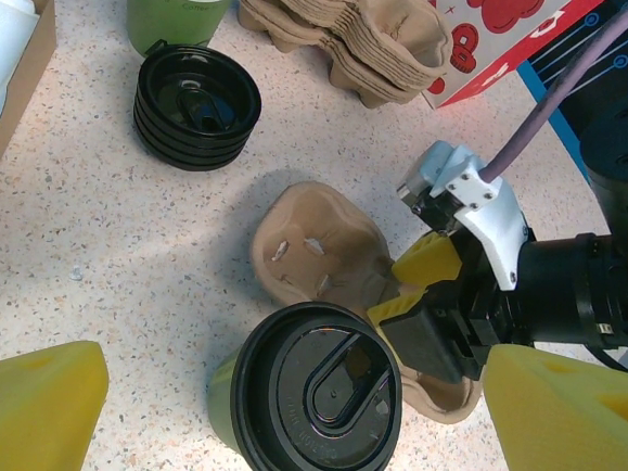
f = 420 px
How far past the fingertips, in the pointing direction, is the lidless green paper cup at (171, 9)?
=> 25.5cm
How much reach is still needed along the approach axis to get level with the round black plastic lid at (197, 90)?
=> 26.0cm
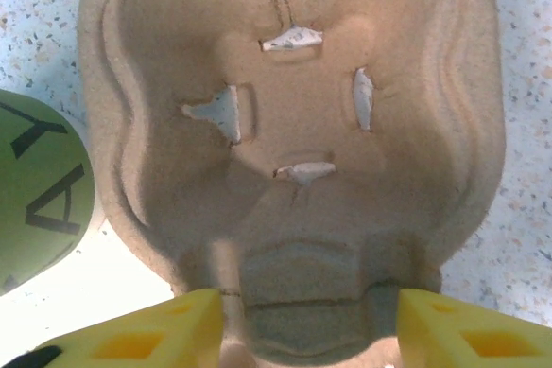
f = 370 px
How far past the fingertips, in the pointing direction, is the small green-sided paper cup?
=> 2.6cm
